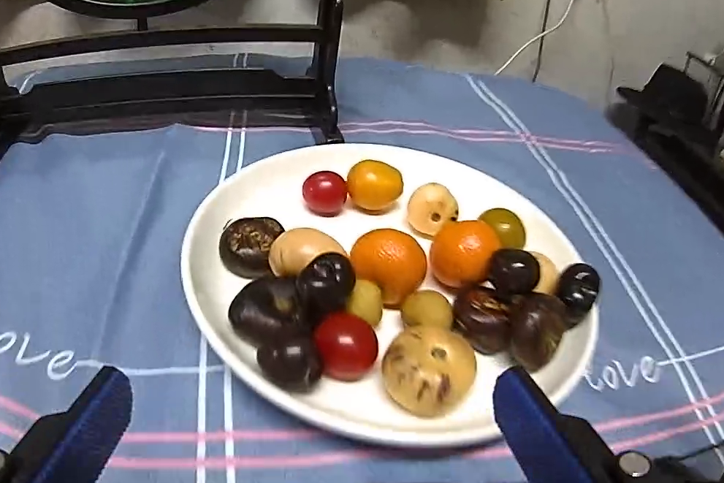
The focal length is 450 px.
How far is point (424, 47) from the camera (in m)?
1.03
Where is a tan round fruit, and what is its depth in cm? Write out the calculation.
Position in the image: (429, 207)
Opposite edges: (409, 222), (452, 194)
Size in the image = √((452 − 409)² + (222 − 194)²) = 51 px
Actual size ≈ 3.6 cm
Depth = focal length × actual size / size in the image = 450 × 3.6 / 51 = 31.8 cm
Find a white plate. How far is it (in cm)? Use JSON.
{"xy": [356, 408], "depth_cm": 20.6}
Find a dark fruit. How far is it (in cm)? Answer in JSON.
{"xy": [247, 240], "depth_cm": 26.5}
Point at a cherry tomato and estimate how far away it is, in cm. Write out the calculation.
Position in the image: (345, 339)
Opposite edges: (336, 312), (358, 379)
Size in the image = √((358 − 336)² + (379 − 312)²) = 71 px
Actual size ≈ 3.5 cm
Depth = focal length × actual size / size in the image = 450 × 3.5 / 71 = 22.2 cm
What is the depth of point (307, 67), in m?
0.56
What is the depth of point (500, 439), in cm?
20.2
